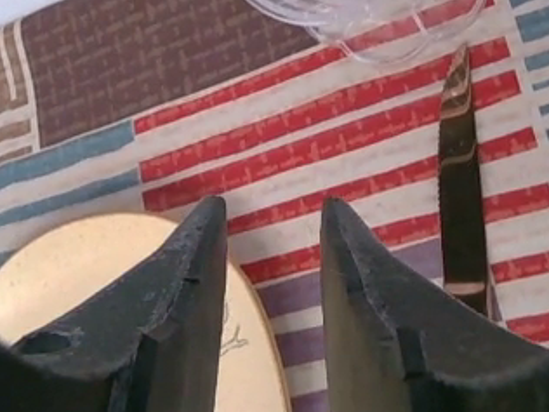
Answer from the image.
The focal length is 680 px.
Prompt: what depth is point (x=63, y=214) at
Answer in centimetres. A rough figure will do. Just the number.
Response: 39

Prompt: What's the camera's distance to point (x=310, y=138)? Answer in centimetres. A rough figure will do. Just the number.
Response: 33

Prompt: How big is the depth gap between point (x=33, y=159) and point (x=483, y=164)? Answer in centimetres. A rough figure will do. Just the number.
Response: 11

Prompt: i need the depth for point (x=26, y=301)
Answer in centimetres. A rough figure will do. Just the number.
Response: 38

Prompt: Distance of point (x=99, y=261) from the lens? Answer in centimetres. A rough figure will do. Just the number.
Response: 36

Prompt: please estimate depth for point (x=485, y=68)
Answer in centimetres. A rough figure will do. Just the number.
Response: 30

